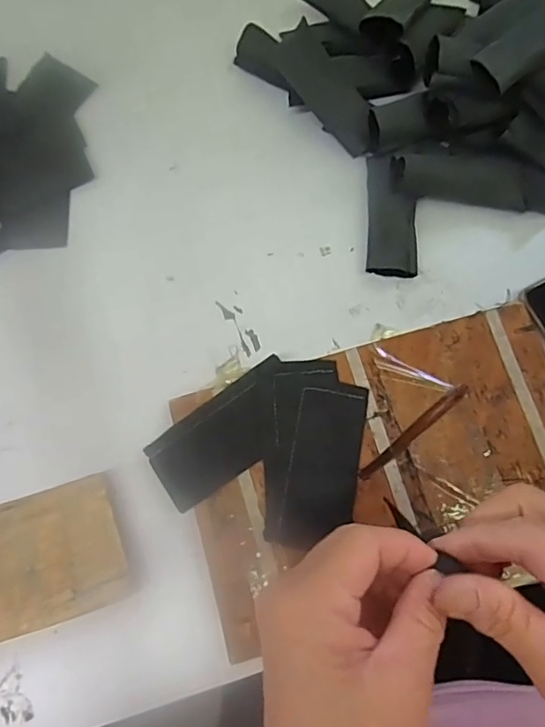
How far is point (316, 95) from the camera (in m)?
0.412
